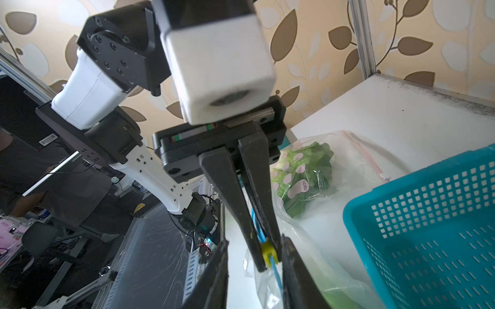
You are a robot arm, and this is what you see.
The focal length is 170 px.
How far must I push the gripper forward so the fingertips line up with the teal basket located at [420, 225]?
Roughly 0.148 m
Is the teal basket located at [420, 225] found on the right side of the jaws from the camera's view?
Yes
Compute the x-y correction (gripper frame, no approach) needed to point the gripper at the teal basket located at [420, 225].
Right 0.282 m; down 0.147 m
